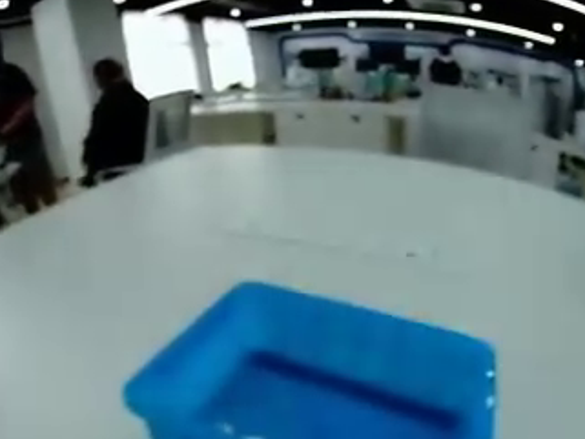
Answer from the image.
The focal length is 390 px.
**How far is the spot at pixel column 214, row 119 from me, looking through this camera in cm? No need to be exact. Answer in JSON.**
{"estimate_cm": 346}

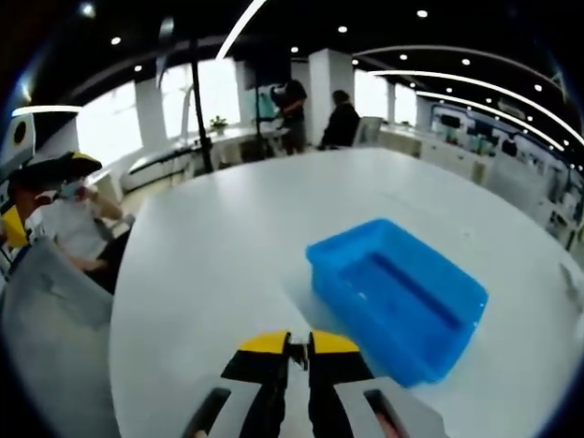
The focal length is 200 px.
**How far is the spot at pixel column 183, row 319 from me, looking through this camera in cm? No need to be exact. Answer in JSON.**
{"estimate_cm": 18}

